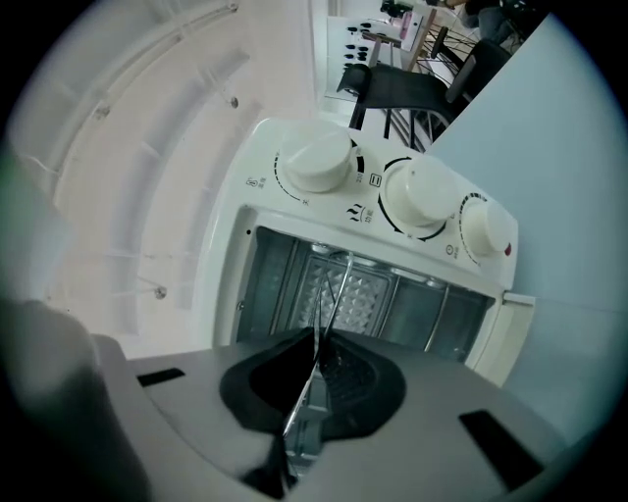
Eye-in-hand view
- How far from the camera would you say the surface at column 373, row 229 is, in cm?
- 7.9 centimeters.
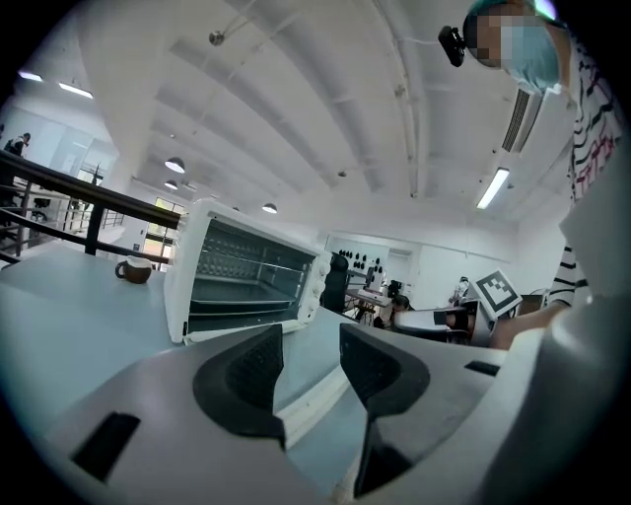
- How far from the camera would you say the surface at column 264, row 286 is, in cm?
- 57.1 centimeters.
